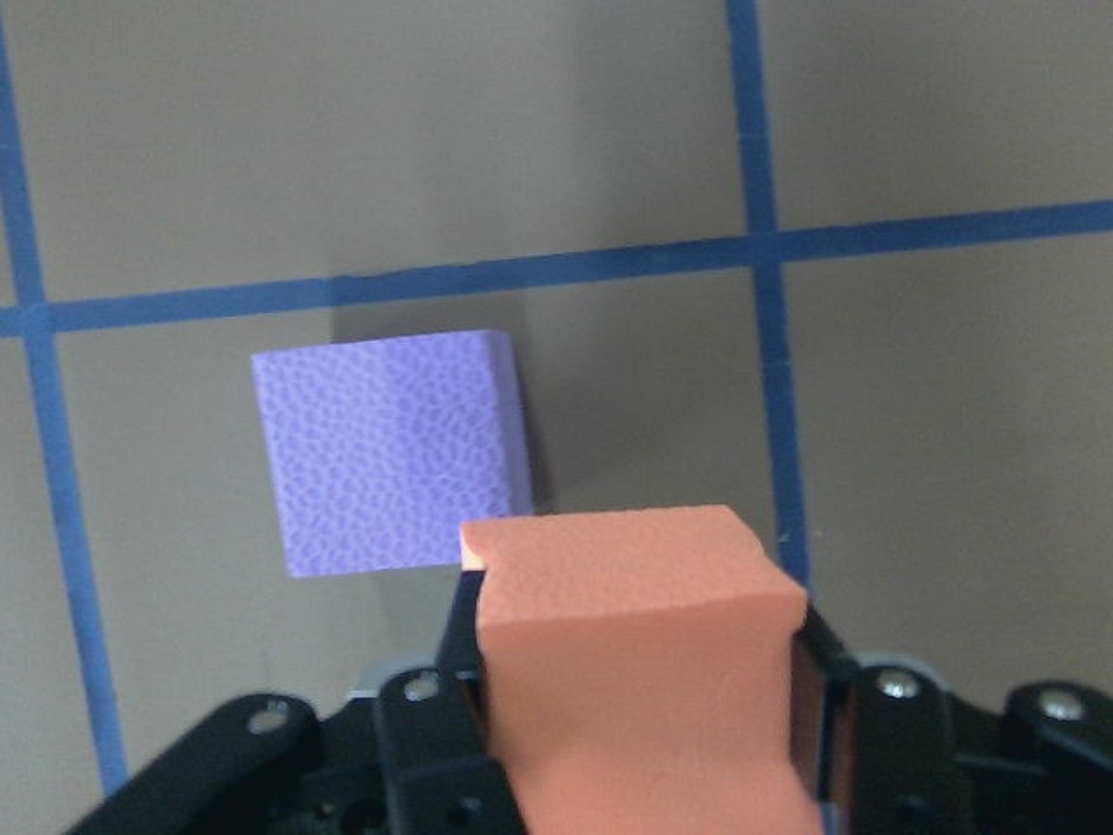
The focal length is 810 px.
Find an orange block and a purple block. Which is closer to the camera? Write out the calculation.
Orange block: at (635, 630), depth: about 12.2 cm
Purple block: at (395, 435), depth: about 18.6 cm
Compare the depths: 12.2 < 18.6
Closer: orange block
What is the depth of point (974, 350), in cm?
25.7
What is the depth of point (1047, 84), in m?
0.249
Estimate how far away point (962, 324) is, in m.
0.256
